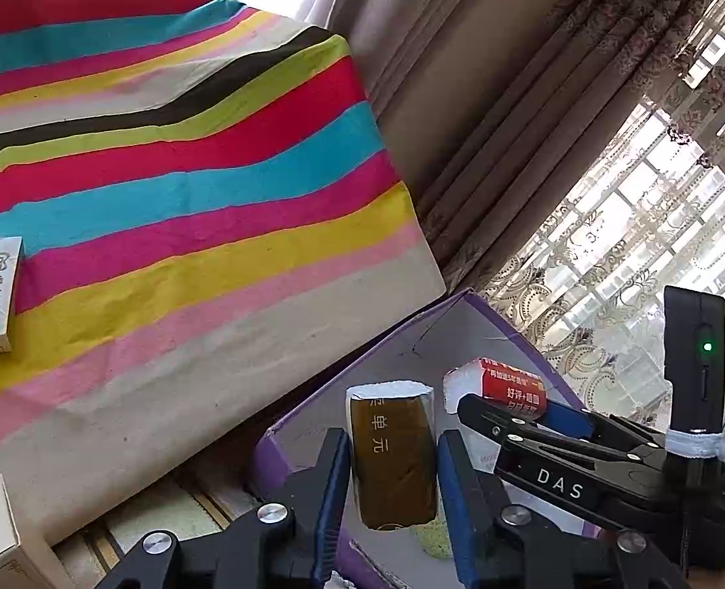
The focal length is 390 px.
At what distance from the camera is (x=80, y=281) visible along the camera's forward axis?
7.79 inches

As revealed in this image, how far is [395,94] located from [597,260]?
0.700 m

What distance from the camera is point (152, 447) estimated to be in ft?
0.525

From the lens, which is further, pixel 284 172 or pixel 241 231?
pixel 284 172

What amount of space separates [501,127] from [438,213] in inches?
11.61

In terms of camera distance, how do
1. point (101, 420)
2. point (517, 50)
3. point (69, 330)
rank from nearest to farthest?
point (101, 420) → point (69, 330) → point (517, 50)

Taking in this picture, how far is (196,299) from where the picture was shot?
0.238 meters

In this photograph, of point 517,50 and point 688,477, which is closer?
point 688,477

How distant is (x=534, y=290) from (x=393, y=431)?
1089 millimetres

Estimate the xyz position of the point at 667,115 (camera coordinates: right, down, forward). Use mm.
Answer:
(791, -512, 722)

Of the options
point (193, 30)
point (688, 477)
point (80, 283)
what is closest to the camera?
point (688, 477)

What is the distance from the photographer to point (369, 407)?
0.108m

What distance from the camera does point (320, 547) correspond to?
66 mm

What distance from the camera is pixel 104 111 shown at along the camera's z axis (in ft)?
1.132

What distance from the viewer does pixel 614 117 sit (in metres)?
0.714

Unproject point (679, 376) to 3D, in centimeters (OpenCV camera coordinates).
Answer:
(11.0, 2.6, 10.1)

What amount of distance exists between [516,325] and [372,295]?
36.07 inches

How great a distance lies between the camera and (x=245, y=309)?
253 mm

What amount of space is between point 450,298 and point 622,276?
795mm

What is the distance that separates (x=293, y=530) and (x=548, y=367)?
0.392 metres

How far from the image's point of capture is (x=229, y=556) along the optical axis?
58 millimetres

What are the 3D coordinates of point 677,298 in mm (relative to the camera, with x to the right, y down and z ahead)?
(115, -2, 109)

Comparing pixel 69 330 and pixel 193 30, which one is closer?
pixel 69 330
